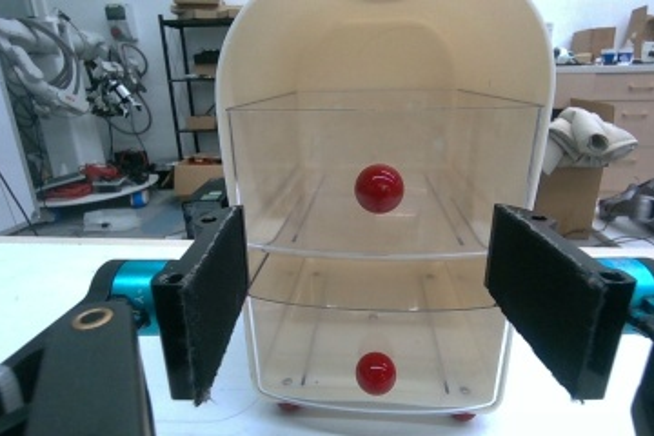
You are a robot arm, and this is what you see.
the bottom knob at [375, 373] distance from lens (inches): 6.4
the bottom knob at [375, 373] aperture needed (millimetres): 16
